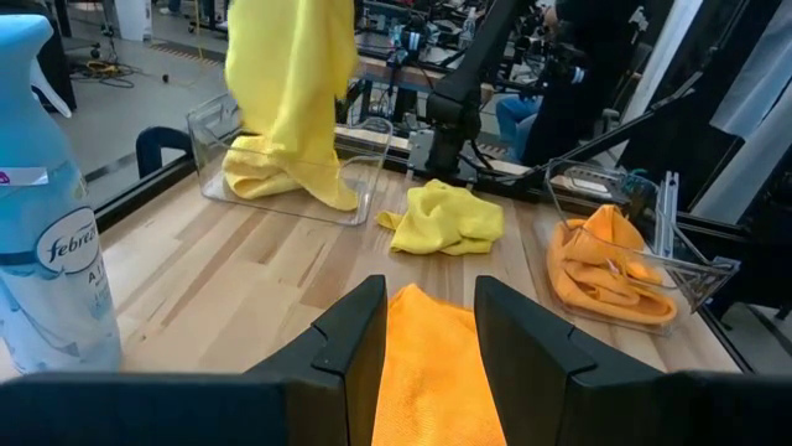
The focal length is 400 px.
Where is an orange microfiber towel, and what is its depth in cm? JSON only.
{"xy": [592, 268], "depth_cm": 48.7}
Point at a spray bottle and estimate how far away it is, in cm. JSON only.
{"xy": [58, 326], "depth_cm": 24.4}
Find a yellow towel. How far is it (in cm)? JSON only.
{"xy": [449, 223], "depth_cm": 52.9}
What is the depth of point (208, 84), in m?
3.762
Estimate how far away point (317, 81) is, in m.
0.473
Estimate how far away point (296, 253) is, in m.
0.475
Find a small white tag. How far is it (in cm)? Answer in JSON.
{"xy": [31, 175], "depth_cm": 20.1}
